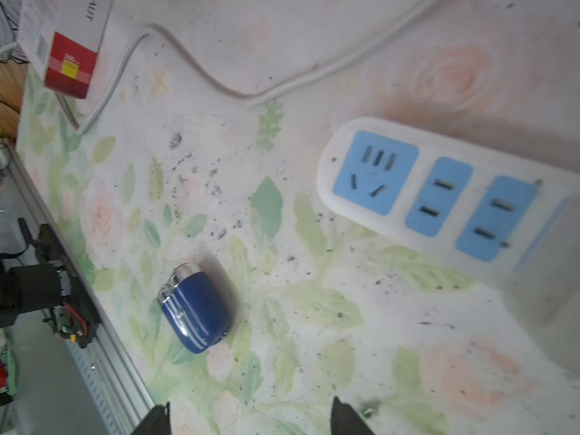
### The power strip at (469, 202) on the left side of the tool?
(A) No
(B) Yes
(A)

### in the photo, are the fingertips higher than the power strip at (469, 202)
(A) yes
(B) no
(B)

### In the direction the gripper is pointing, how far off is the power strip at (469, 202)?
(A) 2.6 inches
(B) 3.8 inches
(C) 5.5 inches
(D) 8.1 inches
(A)

